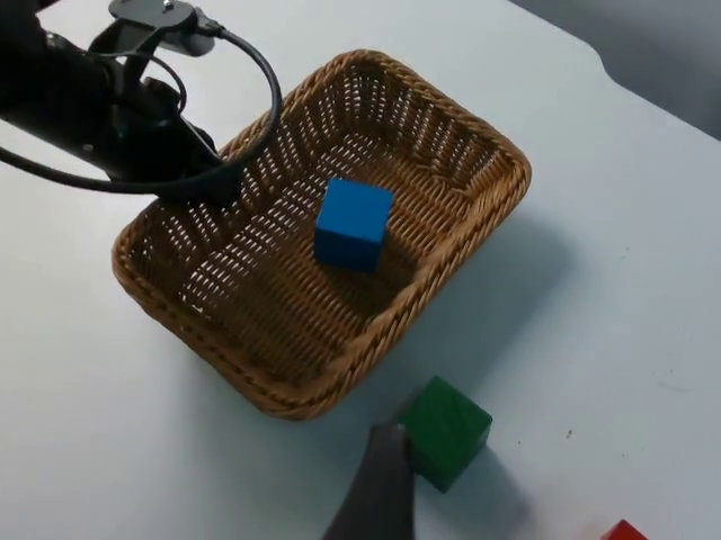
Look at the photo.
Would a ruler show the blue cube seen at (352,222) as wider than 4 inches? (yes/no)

no

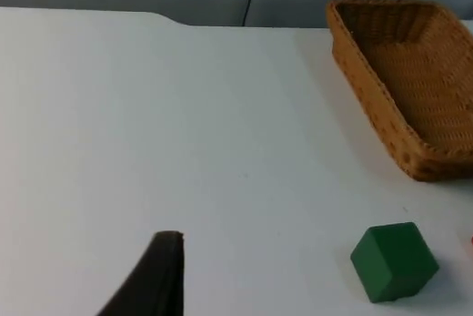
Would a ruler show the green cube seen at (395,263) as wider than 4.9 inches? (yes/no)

no

